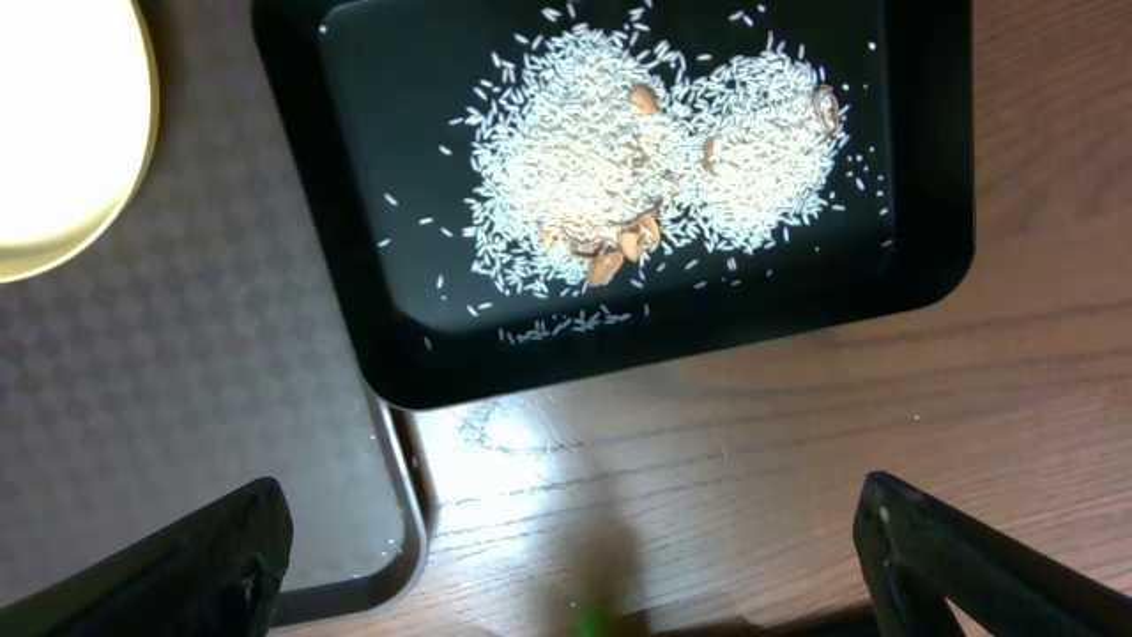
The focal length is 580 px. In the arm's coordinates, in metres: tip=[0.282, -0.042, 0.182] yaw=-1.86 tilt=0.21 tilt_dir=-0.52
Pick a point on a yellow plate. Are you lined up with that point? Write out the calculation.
Yellow plate: at (76, 50)
Spot straight below the gripper: (543, 300)
Offset right in the picture ≈ -0.199 m
Offset up in the picture ≈ 0.111 m
Picture right, in the arm's axes = (cos(yaw), sin(yaw)) = (cos(-1.86), sin(-1.86)) = (-0.285, -0.958)
Picture up, in the arm's axes = (-sin(yaw), cos(yaw)) = (0.958, -0.285)
Move = offset right · picture right + offset up · picture up = -0.199 · (-0.285, -0.958) + 0.111 · (0.958, -0.285) = (0.163, 0.159) m
New position = tip + move = (0.282, -0.042) + (0.163, 0.159) = (0.445, 0.117) m
Length of the move = √(0.163² + 0.159²) = 0.228 m
Lined up (within 0.02 m)? 0.228 ≥ 0.02, so no
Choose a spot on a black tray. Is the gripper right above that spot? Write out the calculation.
Black tray: at (375, 64)
Spot straight below the gripper: (543, 300)
Offset right in the picture ≈ -0.075 m
Offset up in the picture ≈ 0.107 m
Picture right, in the arm's axes = (cos(yaw), sin(yaw)) = (cos(-1.86), sin(-1.86)) = (-0.285, -0.958)
Picture up, in the arm's axes = (-sin(yaw), cos(yaw)) = (0.958, -0.285)
Move = offset right · picture right + offset up · picture up = -0.075 · (-0.285, -0.958) + 0.107 · (0.958, -0.285) = (0.124, 0.041) m
New position = tip + move = (0.282, -0.042) + (0.124, 0.041) = (0.406, -0.001) m
Length of the move = √(0.124² + 0.041²) = 0.131 m
Lined up (within 0.02 m)? 0.131 ≥ 0.02, so no
